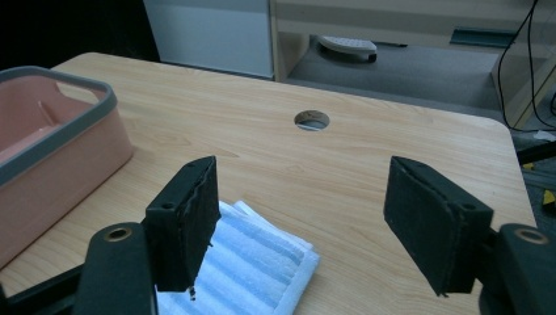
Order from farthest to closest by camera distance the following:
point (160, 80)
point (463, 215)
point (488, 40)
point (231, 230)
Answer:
point (488, 40)
point (160, 80)
point (231, 230)
point (463, 215)

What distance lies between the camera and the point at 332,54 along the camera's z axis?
188.2cm

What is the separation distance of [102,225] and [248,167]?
162 mm

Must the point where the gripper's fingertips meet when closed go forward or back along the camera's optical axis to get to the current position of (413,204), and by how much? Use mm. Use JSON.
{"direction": "back", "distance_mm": 29}

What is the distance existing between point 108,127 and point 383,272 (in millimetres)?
311

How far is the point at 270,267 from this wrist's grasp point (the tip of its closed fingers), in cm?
13.8

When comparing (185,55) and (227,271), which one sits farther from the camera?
(185,55)

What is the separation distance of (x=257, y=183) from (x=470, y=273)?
260mm

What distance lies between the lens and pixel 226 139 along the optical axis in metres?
0.379

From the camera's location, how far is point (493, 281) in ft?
0.207

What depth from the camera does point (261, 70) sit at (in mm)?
1547

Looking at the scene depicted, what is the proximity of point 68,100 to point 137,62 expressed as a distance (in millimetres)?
229

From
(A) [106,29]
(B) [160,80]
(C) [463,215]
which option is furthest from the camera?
(A) [106,29]

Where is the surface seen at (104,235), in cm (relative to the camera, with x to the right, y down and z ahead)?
(-3.9, 1.8, 6.4)

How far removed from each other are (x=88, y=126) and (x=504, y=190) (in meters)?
0.433

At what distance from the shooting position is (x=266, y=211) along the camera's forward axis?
0.290 m

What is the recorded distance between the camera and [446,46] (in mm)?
1170

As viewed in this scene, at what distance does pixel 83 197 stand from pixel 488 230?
1.170ft

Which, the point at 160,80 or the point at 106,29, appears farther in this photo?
the point at 106,29

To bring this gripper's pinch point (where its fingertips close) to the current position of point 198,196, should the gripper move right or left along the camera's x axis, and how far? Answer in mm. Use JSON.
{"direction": "left", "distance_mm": 31}

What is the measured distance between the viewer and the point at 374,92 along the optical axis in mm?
1516

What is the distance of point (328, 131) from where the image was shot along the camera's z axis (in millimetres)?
381

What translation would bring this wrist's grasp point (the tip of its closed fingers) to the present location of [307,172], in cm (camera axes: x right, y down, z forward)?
(2.6, 1.1, 21.5)

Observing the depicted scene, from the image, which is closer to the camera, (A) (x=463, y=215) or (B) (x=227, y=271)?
(A) (x=463, y=215)

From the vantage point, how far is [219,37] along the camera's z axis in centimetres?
148.4

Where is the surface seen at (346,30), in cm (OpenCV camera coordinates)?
(31.5, -57.4, 129.1)

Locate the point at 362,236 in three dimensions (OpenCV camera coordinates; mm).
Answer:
(79, 74, 264)
